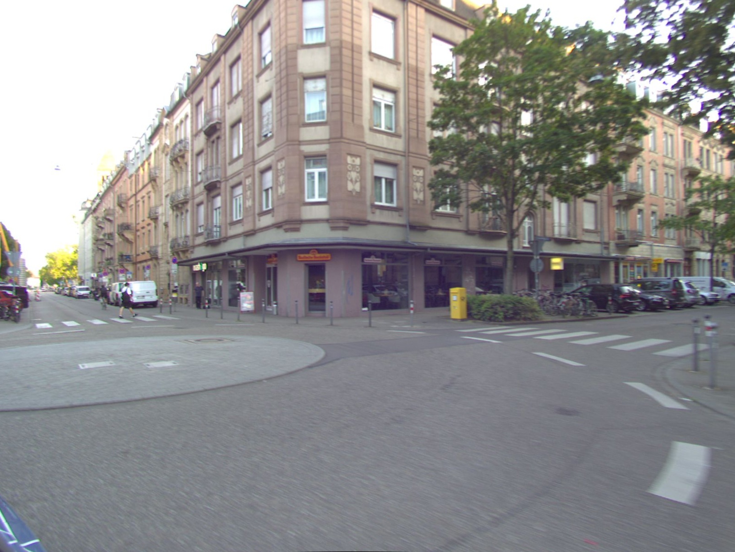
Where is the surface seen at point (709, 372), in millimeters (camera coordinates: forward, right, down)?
(7917, 5788, 1593)

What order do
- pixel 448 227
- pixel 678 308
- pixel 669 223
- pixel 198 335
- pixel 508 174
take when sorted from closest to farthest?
pixel 198 335, pixel 508 174, pixel 448 227, pixel 678 308, pixel 669 223

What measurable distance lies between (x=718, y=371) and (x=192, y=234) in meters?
31.4

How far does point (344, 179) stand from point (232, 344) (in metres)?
11.5

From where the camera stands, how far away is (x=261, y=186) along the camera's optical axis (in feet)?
77.1

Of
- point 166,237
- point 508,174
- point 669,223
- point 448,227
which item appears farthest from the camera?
point 166,237

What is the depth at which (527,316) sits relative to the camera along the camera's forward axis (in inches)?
725

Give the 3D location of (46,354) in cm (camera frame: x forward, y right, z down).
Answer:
(893, -637, 151)

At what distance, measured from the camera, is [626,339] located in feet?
42.0

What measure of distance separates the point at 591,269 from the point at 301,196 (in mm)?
23194

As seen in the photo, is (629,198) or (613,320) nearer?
(613,320)

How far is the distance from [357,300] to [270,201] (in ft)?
22.6

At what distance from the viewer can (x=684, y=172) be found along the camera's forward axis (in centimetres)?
4216

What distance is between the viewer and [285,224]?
2066 cm

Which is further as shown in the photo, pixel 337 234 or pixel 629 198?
pixel 629 198

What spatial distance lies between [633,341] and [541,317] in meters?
6.82

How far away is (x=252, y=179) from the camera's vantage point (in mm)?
23850

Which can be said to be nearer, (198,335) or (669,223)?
(198,335)

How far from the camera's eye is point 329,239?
66.7ft

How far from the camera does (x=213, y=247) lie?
29313 mm

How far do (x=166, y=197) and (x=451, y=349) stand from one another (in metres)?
36.0

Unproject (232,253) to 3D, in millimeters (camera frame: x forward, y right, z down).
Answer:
(22741, -6748, -1086)

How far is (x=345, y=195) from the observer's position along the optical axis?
20354mm
